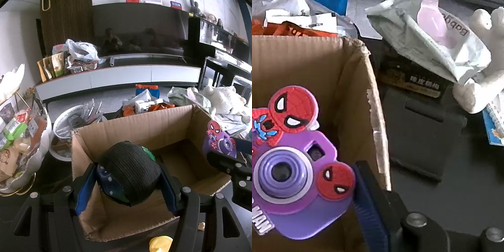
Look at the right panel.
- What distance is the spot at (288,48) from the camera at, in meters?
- 0.178 m
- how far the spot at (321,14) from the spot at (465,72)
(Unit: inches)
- 6.8 in
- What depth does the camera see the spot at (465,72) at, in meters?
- 0.286 m
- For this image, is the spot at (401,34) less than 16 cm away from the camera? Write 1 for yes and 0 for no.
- 0
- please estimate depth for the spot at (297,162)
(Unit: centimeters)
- 10.4 cm
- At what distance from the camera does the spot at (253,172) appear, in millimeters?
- 100 mm
